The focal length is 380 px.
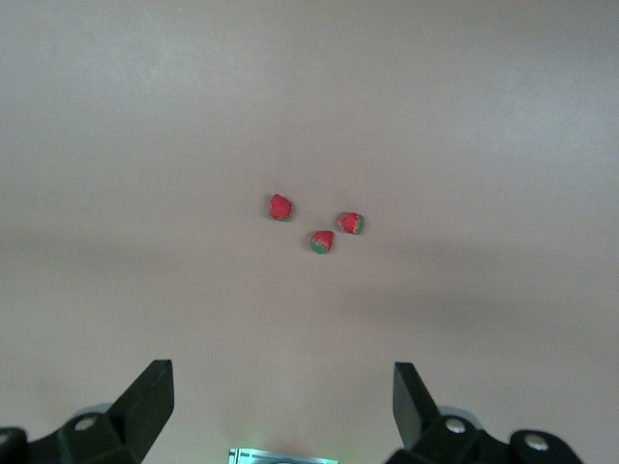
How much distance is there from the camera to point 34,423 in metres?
0.640

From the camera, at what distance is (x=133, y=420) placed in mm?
117

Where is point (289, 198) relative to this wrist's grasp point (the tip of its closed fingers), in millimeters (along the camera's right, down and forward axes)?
(-21, -110, 378)

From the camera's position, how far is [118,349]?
602 millimetres

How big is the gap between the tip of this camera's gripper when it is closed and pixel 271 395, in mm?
510

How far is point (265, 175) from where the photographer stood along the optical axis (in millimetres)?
533

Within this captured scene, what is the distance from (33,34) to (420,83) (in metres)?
0.515

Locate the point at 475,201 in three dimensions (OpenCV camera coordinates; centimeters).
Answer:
(23.7, -4.6, 54.1)

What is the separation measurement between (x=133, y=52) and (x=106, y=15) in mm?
53

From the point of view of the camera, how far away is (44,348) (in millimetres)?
601

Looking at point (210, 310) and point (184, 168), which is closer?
point (184, 168)

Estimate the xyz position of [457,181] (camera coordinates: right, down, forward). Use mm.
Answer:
(209, -75, 533)

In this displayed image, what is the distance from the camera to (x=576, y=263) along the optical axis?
0.563 metres

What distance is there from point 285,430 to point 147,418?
0.586 m

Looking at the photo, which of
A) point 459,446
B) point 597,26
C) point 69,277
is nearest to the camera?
point 459,446

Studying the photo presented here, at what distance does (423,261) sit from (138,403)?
498 mm

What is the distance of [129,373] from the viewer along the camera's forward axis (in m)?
0.613

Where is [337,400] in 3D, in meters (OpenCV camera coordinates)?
(0.042, 0.281, 0.626)

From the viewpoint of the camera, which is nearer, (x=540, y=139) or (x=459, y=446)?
(x=459, y=446)

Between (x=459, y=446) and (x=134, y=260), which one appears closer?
(x=459, y=446)

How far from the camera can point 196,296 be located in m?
0.580

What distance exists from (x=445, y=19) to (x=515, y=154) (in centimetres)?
20.6

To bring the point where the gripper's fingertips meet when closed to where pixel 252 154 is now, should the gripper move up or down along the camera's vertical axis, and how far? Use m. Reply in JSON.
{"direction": "up", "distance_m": 0.171}

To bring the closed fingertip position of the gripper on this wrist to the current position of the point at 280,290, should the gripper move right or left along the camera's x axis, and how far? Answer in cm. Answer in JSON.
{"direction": "left", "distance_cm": 3.8}

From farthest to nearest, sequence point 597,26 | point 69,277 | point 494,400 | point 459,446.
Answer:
1. point 494,400
2. point 69,277
3. point 597,26
4. point 459,446

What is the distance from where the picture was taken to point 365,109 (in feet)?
1.673

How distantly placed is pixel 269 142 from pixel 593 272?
20.69 inches
